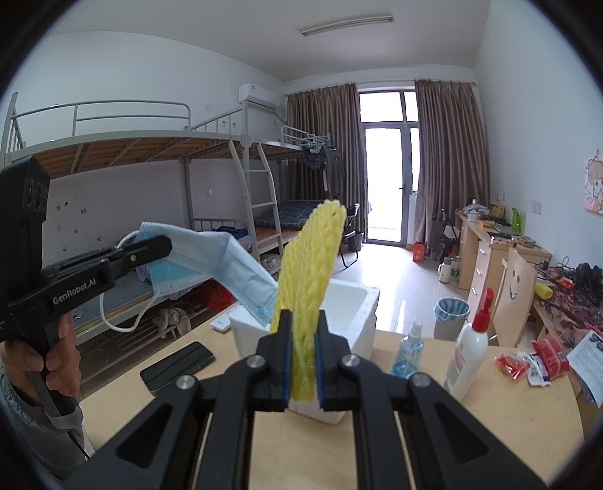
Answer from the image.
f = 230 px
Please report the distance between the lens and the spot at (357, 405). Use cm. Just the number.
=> 5.8
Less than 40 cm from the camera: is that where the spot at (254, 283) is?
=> Yes.
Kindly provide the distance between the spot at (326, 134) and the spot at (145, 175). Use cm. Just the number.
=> 277.7
